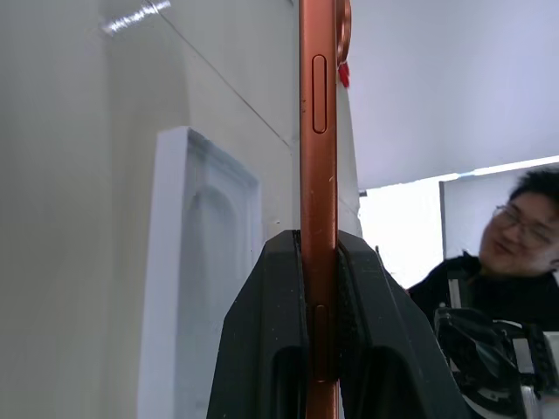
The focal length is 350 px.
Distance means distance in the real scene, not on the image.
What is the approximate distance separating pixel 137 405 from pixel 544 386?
0.218m

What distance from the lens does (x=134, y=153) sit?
0.176 meters

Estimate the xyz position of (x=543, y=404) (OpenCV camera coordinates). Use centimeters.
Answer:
(15.1, 11.1, 19.3)

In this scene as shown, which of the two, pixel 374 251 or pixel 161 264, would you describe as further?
pixel 161 264

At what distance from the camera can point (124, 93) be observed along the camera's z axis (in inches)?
6.96

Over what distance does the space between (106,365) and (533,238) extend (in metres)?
0.973

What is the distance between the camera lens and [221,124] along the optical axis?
0.263 m

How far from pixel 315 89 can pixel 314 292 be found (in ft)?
0.152

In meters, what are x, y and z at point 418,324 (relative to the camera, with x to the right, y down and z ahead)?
(0.025, 0.021, 0.062)

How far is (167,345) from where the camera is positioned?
169 mm

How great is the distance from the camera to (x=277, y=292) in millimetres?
67

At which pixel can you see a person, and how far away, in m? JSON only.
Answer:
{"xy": [516, 236], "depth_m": 0.847}

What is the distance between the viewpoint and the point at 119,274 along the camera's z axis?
0.156m

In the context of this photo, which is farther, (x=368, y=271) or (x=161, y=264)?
(x=161, y=264)

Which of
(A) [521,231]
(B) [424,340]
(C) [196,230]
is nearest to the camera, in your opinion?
(B) [424,340]

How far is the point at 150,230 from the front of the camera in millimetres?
177

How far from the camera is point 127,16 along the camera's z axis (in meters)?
0.188
